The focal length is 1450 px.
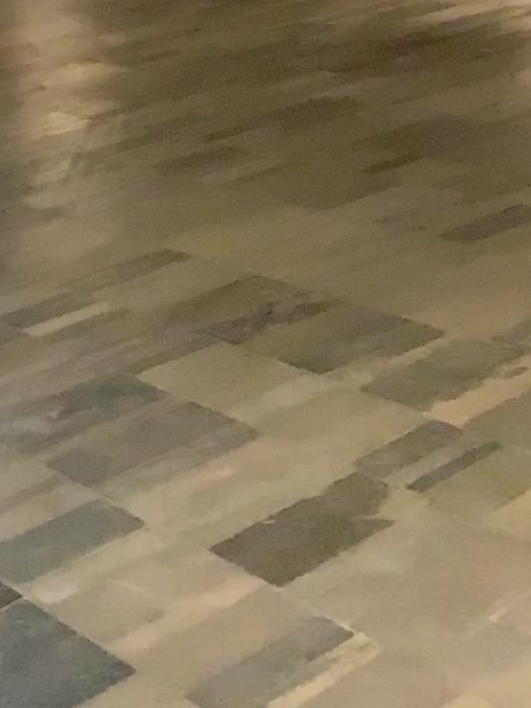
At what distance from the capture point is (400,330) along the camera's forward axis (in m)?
3.97

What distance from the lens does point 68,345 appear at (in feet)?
13.2

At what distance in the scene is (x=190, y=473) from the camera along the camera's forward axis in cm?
327

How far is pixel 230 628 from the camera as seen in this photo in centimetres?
269

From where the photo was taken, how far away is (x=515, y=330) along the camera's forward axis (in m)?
3.92
